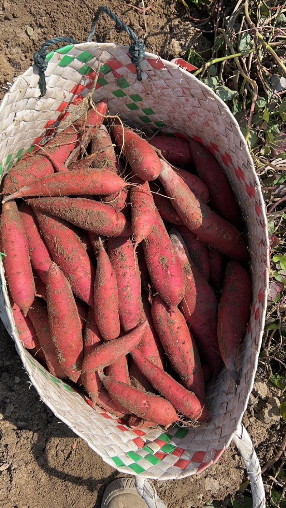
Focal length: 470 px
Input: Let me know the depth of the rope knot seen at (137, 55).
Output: 58.6 centimeters
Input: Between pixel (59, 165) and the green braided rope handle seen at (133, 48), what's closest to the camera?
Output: the green braided rope handle seen at (133, 48)
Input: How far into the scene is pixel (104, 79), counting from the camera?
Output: 67.0 centimeters
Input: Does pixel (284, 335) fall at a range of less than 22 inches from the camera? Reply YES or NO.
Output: NO
